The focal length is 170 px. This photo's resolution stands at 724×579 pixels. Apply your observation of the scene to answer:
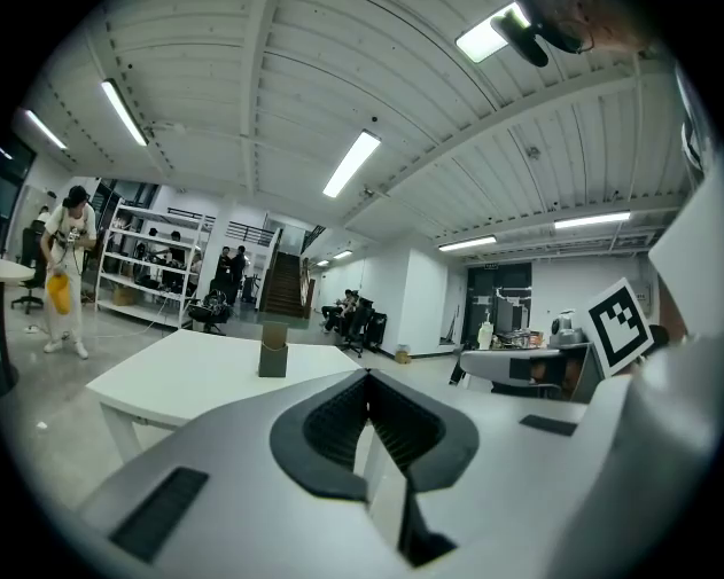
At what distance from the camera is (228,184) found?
8.158ft

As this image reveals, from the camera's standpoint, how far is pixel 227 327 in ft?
8.854

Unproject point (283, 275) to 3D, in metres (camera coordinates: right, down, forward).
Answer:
(-2.125, -0.373, 4.484)

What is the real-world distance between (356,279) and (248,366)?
4.330m

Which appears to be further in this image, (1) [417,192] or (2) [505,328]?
(1) [417,192]

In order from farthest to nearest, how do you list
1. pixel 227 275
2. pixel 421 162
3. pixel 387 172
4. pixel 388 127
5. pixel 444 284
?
1. pixel 444 284
2. pixel 227 275
3. pixel 387 172
4. pixel 421 162
5. pixel 388 127

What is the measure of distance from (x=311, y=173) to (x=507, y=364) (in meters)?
2.989

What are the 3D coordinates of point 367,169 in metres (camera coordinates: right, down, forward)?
(0.074, -1.640, 2.070)

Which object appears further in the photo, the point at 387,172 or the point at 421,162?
the point at 387,172

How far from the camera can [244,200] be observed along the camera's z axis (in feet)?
8.823

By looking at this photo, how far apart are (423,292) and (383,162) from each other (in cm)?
263.5

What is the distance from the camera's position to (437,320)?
3.831 meters

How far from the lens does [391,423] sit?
0.270ft

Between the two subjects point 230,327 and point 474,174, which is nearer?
point 474,174

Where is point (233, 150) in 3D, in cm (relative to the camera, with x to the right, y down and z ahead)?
(-186.0, -199.6, 174.7)

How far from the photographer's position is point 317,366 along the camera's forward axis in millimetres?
641

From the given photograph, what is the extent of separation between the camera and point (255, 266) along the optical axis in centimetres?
427.0

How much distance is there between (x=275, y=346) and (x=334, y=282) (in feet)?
15.067

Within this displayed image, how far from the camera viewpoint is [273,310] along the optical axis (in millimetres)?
4262

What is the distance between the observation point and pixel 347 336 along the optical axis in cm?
318.9

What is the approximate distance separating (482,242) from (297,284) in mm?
4449

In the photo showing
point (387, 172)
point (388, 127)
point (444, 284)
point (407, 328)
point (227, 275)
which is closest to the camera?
point (388, 127)

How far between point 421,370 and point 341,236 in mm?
3730
